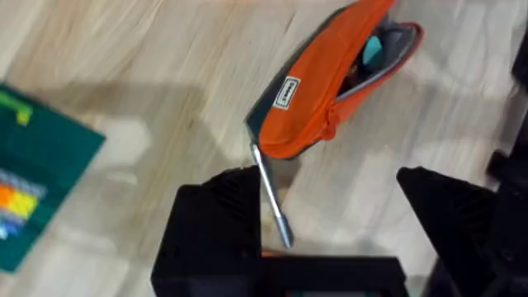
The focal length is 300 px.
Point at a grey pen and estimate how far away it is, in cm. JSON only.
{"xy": [286, 234], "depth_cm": 37.8}
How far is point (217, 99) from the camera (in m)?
0.35
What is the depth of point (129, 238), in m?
0.33
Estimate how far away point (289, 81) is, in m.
0.33
